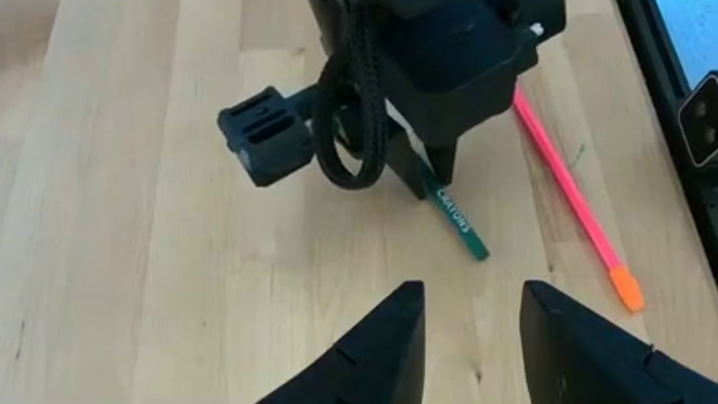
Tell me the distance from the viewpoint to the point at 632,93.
0.357 m
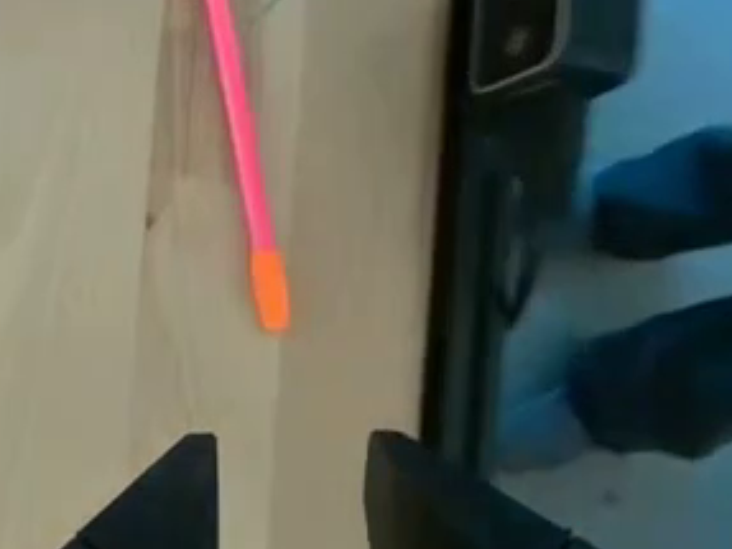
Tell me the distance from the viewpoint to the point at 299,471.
0.272 m
